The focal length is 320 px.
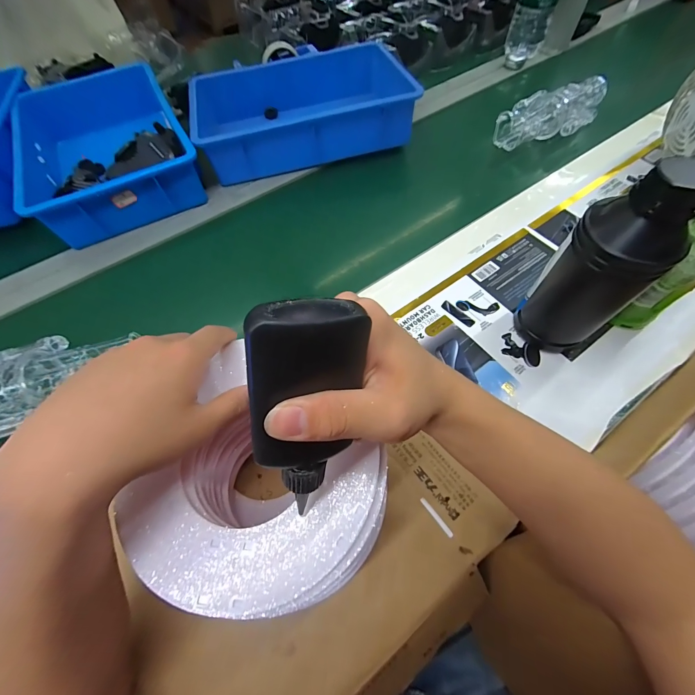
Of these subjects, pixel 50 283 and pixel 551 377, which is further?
pixel 50 283

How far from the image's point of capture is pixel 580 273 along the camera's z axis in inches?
12.80

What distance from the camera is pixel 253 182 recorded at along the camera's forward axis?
61.4 cm

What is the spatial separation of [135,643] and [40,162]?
782 millimetres

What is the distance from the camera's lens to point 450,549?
0.324m

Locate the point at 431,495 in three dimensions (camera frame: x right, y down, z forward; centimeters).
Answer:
(9.1, 16.0, 34.5)

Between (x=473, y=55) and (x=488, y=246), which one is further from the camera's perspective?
(x=473, y=55)

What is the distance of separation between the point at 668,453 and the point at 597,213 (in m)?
0.281

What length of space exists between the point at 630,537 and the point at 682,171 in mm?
277

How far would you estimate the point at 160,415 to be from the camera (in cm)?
18.6

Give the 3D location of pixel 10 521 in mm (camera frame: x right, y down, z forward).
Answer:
(-162, 84, 154)

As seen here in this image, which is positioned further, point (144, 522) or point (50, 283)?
point (50, 283)

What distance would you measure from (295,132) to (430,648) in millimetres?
730

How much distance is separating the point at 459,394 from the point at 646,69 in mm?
1584

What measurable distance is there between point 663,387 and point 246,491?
1.654 feet

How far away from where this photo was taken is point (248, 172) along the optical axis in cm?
60.2

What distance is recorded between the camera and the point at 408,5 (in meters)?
0.807

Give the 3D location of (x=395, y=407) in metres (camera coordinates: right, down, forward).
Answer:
(0.024, 0.029, 0.157)

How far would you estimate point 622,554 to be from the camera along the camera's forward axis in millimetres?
219

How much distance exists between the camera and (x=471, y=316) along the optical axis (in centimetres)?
45.1

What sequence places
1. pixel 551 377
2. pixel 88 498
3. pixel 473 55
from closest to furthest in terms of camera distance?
1. pixel 88 498
2. pixel 551 377
3. pixel 473 55

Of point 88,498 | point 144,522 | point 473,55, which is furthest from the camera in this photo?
point 473,55

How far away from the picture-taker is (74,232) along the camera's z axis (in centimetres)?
53.2
